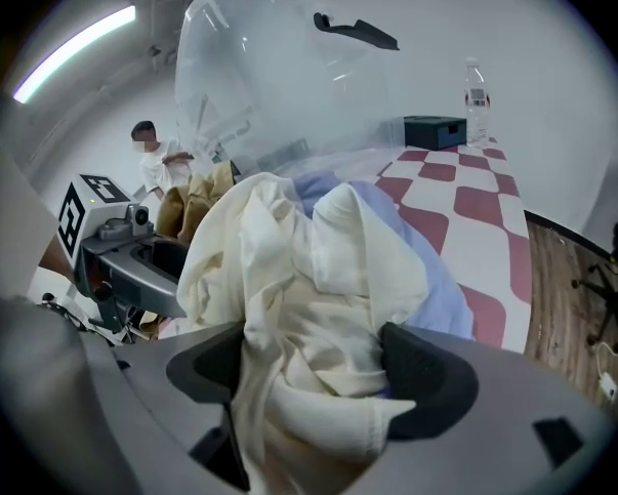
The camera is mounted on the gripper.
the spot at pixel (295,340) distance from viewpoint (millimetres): 75
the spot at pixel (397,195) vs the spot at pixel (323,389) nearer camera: spot at pixel (323,389)
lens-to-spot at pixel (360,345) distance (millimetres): 69
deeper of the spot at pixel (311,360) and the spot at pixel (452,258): spot at pixel (452,258)
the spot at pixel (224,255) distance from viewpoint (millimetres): 91
